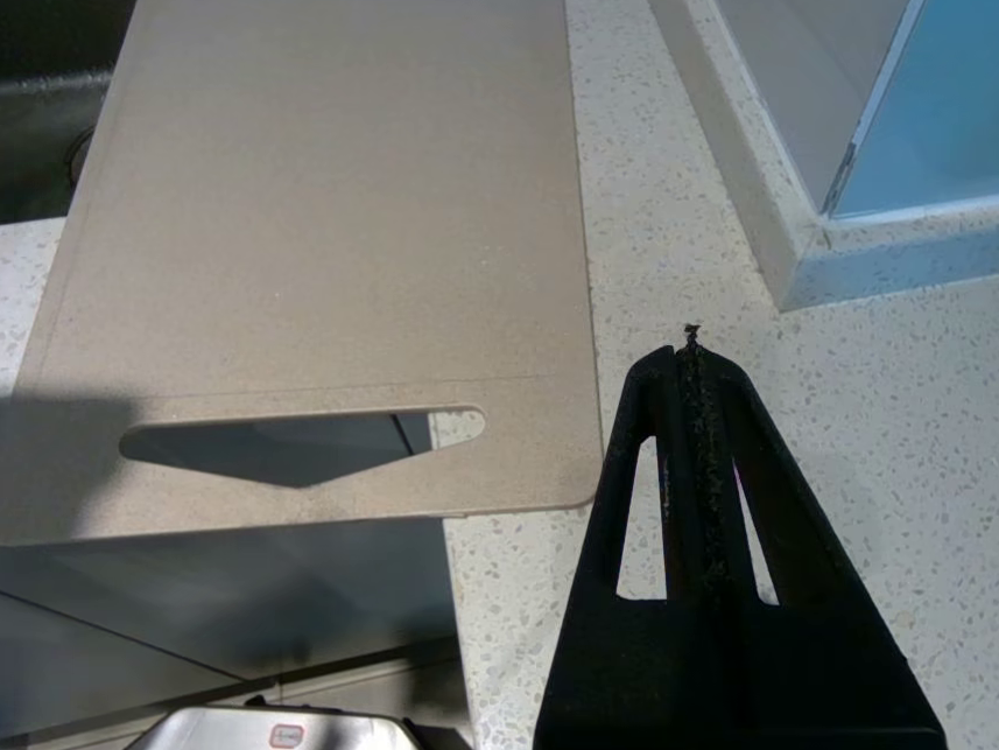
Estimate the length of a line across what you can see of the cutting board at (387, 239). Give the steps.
Actual span ≈ 25.9 cm
Opposite edges: (54, 262), (582, 226)
Span in the image = √((582 - 54)² + (262 - 226)²) = 529 px
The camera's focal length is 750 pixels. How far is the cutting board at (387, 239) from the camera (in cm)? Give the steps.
Distance from the camera = focal length × actual span / span in the image = 750 × 25.9 / 529 = 36.7 cm
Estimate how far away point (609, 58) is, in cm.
44.7
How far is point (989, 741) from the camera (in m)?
0.277
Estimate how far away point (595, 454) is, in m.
0.322
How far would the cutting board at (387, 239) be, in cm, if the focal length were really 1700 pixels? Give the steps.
Distance from the camera = focal length × actual span / span in the image = 1700 × 25.9 / 529 = 83.2 cm
